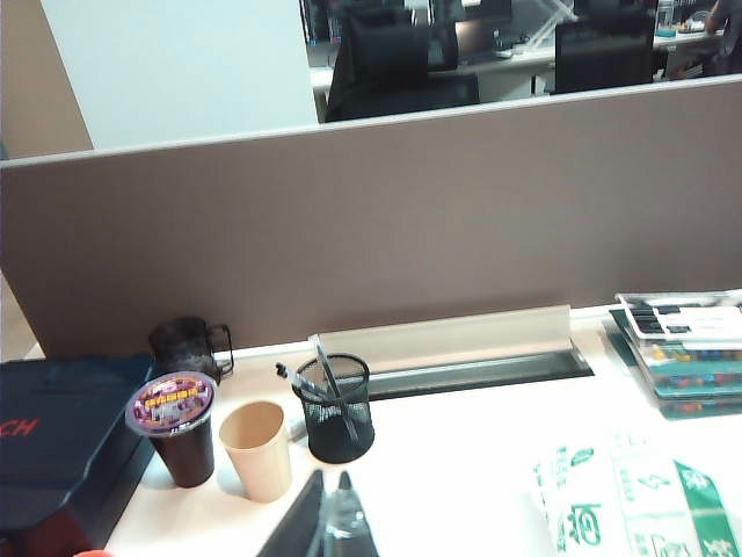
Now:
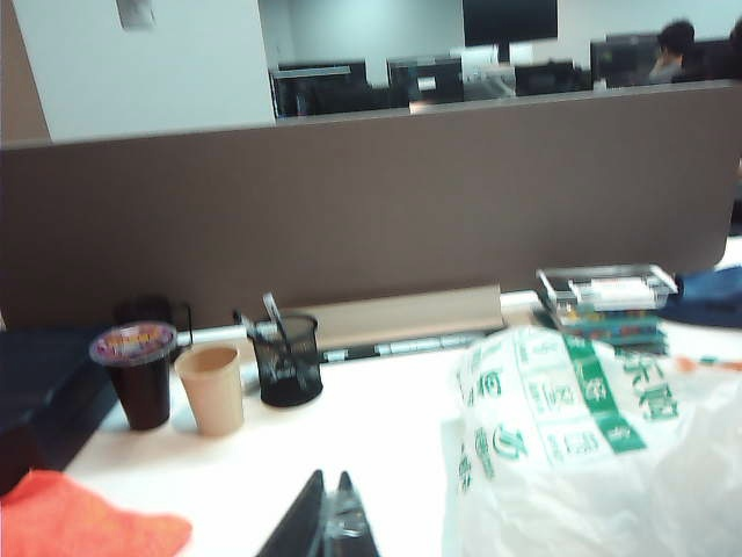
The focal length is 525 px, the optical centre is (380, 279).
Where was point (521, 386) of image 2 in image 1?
[625, 535]
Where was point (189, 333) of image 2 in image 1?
[229, 352]
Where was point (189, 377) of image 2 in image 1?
[234, 450]
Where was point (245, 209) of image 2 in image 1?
[284, 227]
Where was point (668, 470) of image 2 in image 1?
out of view
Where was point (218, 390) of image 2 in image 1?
[265, 461]
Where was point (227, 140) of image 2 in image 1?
[262, 154]
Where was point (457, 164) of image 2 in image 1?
[527, 171]
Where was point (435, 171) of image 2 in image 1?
[501, 180]
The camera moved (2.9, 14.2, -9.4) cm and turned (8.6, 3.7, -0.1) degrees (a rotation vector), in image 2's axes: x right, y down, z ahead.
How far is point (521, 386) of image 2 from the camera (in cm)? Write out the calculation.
In image 1: (625, 535)
Lens distortion: small
With the camera's turn undone = (625, 535) rotated by (-8.6, -3.7, 0.1) degrees = (604, 632)
Disparity in y = 632 - 386 = 246 px
Pixels from centre = 632 - 279 = 353 px
Depth = (focal length · move down - pixels from centre · move ahead) / disparity = (525 · 14.2 - 353 · (-9.4)) / 246 = (7455 - (-3318.2)) / 246 = 10773.2 / 246 = 43.8 cm
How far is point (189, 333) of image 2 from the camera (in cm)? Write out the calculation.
In image 1: (229, 352)
Lens distortion: small
With the camera's turn undone = (229, 352) rotated by (-8.6, -3.7, 0.1) degrees = (185, 437)
Disparity in y = 437 - 333 = 104 px
Pixels from centre = 437 - 279 = 158 px
Depth = (focal length · move down - pixels from centre · move ahead) / disparity = (525 · 14.2 - 158 · (-9.4)) / 104 = (7455 - (-1485.2)) / 104 = 8940.2 / 104 = 86.0 cm
